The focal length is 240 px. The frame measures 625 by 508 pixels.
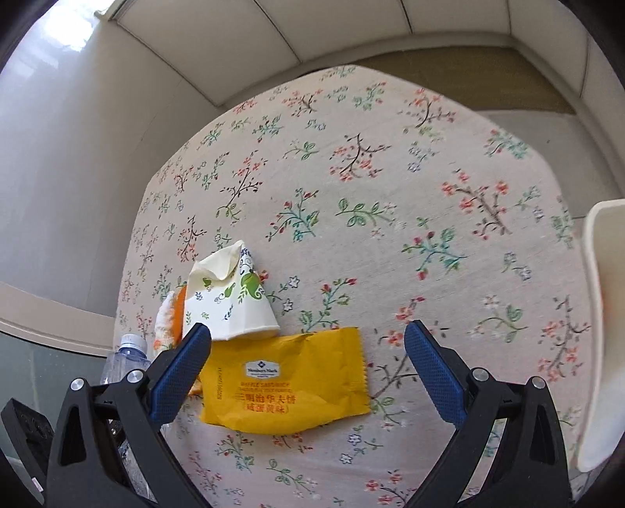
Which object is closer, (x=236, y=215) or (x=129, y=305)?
(x=236, y=215)

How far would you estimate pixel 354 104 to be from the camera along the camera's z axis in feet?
0.680

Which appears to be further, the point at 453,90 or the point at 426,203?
the point at 453,90

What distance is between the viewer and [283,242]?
0.647 ft

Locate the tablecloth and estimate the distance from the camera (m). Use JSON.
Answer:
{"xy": [391, 175], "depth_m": 0.170}

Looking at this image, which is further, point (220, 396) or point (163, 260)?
point (163, 260)

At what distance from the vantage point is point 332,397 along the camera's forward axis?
134 mm

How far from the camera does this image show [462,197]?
13.9 centimetres

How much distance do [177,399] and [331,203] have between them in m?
0.165

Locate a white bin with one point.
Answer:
(602, 313)

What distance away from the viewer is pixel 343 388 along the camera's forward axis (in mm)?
134

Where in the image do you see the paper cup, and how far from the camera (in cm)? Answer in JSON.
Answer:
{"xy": [227, 297], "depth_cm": 17.2}

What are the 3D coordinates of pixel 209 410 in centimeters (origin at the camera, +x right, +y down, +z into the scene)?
(-7.6, 11.7, 14.9)

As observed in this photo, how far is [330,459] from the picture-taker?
125mm

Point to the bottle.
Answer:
(125,356)

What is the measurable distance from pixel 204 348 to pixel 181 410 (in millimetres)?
186

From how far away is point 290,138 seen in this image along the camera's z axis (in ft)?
0.741

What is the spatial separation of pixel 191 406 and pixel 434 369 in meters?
0.233

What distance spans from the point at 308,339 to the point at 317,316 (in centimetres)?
2.0

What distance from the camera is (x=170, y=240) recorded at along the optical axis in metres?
0.277

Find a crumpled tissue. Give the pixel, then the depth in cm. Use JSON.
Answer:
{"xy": [164, 317], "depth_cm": 20.8}

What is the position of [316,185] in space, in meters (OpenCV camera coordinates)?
(0.007, -0.061, 0.196)

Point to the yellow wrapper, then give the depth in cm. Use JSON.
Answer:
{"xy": [289, 387], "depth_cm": 14.5}
